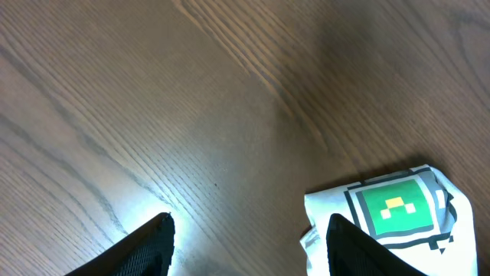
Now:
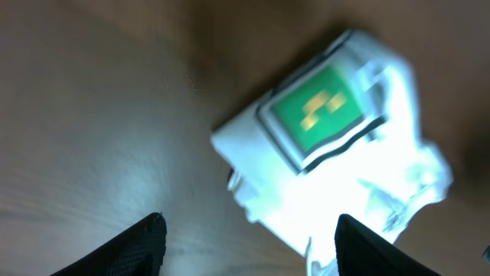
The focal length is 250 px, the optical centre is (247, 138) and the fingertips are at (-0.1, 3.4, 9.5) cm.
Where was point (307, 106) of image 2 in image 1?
[387, 202]
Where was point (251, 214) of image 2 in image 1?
[310, 267]
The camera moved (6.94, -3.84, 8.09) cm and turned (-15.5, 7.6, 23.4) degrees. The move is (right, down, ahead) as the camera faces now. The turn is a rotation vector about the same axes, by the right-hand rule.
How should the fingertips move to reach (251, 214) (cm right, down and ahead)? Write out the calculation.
In image 1: (310, 267)
Lens distortion: small
Corrected for the turn = (310, 267) rotated by (15.5, -7.6, -23.4) degrees = (301, 165)
Shift in x = 301 - 251 = 50 px
Pixels from centre = 301 - 247 = 54 px
Depth = (focal length * move right - pixels from centre * move ahead) / shift = (250 * 6.94 - 54 * 8.09) / 50 = (1735 - 436.86) / 50 = 1298.14 / 50 = 26.0 cm
Right of the camera = (x - centre x) * depth / focal length = (251 - 247) * 26.0 / 250 = 0.4 cm
Down from the camera = (y - centre y) * depth / focal length = (214 - 138) * 26.0 / 250 = 7.9 cm
Offset = (right, down, depth) - fingertips = (0.4, 7.9, 26.0) - (-0.1, 3.4, 9.5) = (0.5, 4.5, 16.5) cm
If I closed now, would that point be between the fingertips? no
